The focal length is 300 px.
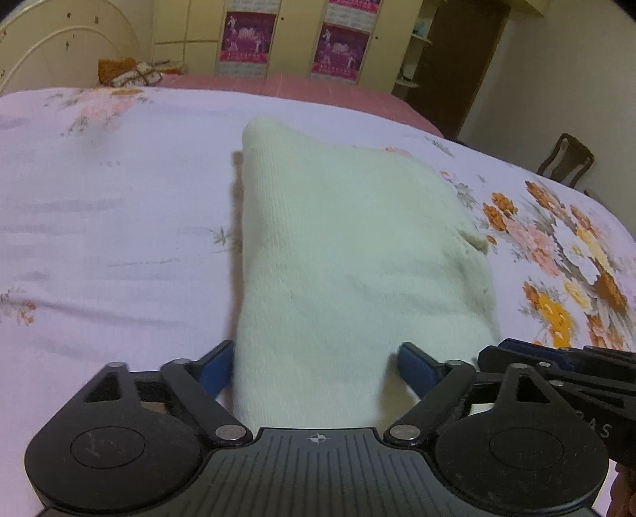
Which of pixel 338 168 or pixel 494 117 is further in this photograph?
pixel 494 117

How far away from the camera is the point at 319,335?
0.417 ft

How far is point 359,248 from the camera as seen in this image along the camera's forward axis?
0.17m

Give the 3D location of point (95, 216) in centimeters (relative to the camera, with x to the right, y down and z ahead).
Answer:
(-16.8, -4.4, 17.2)

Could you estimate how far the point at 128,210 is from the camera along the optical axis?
18.6 cm

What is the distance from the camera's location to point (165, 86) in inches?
50.04

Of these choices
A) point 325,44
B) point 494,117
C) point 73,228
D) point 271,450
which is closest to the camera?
point 271,450

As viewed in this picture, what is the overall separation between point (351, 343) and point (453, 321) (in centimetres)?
7.4

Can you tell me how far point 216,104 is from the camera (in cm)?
34.1

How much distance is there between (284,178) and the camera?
0.18 m

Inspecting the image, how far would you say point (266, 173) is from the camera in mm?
187

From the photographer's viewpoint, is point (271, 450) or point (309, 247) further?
point (309, 247)

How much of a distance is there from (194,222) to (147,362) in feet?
0.36

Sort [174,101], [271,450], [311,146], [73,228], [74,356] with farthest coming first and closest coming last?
[174,101] → [311,146] → [73,228] → [74,356] → [271,450]

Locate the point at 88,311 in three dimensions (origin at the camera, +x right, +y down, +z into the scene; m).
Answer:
(-0.132, 0.020, 0.130)

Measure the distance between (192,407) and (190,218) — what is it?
161mm

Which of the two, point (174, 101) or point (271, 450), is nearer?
point (271, 450)

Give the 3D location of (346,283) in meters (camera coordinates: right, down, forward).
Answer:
(0.013, 0.004, 0.146)

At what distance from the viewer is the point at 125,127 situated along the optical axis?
0.837 feet

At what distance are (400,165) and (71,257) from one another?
276 millimetres

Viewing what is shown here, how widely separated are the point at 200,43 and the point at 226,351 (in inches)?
99.12

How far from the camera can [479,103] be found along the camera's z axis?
260.4cm

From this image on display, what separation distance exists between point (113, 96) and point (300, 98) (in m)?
1.11
